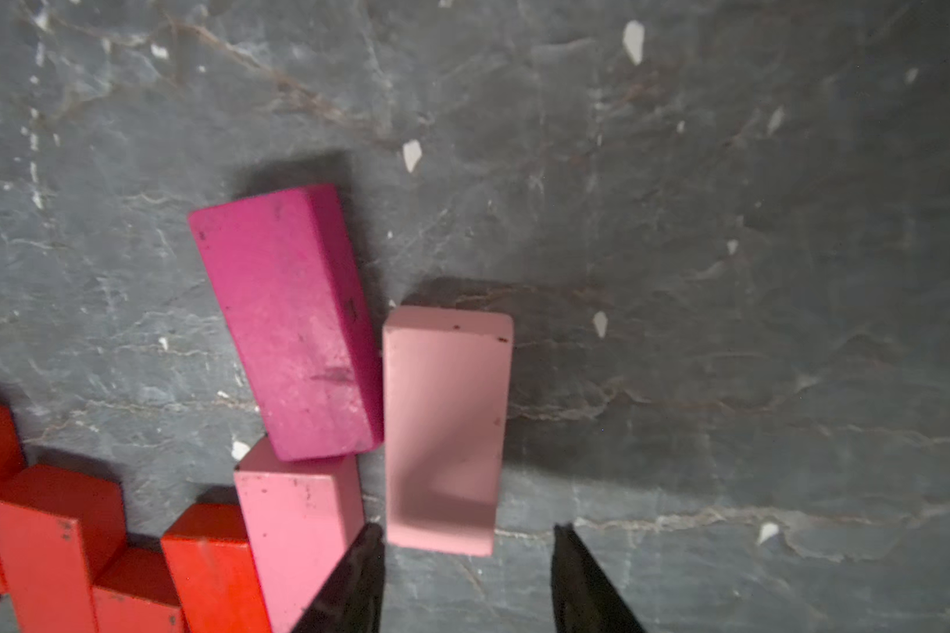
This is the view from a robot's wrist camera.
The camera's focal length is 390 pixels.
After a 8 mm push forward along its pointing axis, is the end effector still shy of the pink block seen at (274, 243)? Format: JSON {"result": true}
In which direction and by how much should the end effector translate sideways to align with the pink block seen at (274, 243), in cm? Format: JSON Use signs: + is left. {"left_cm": 4.3}
